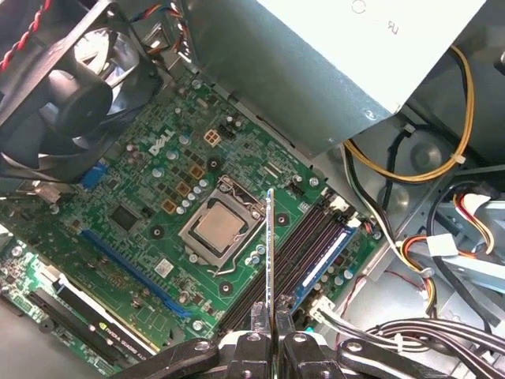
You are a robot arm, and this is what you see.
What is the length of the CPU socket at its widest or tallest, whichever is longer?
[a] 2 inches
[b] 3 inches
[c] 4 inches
b
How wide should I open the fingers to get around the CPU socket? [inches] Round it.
2 inches
